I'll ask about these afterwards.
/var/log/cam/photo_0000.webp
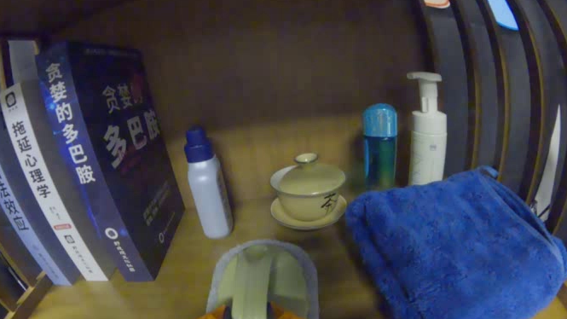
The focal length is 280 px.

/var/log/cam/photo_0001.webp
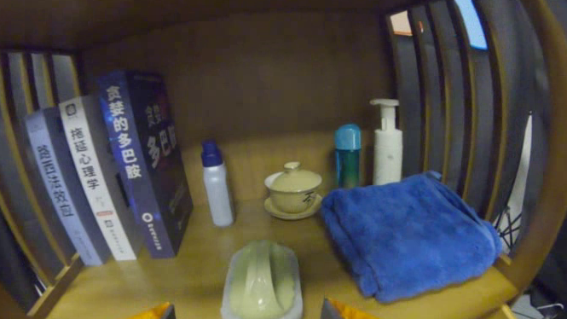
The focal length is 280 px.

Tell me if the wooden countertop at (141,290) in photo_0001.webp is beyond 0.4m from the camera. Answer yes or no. no
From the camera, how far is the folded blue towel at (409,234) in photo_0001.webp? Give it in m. 0.248
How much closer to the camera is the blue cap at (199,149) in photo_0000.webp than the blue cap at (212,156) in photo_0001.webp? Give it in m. 0.099
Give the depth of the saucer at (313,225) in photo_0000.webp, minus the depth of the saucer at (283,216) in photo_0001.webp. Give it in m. -0.099
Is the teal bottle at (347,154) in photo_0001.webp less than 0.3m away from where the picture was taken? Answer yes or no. no
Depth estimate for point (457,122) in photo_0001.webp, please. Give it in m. 0.338
